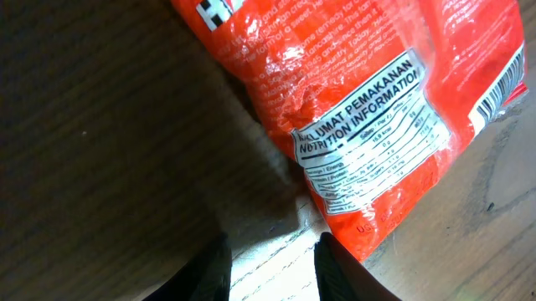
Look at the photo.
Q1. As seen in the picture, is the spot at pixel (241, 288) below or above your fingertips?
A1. below

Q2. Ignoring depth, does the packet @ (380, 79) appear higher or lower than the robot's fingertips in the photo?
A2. higher

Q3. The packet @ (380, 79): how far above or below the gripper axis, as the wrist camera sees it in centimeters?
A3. up 5.8

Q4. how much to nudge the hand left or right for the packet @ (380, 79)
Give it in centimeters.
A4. right 3.0

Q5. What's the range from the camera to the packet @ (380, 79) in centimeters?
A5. 7.2

